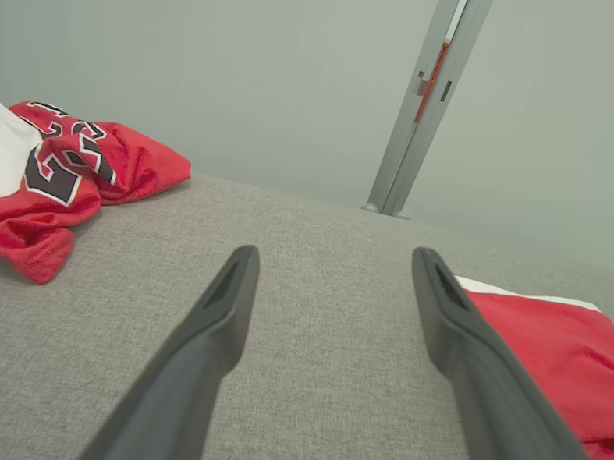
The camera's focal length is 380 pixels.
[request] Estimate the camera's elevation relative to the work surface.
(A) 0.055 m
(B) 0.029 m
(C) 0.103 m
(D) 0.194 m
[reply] (D) 0.194 m
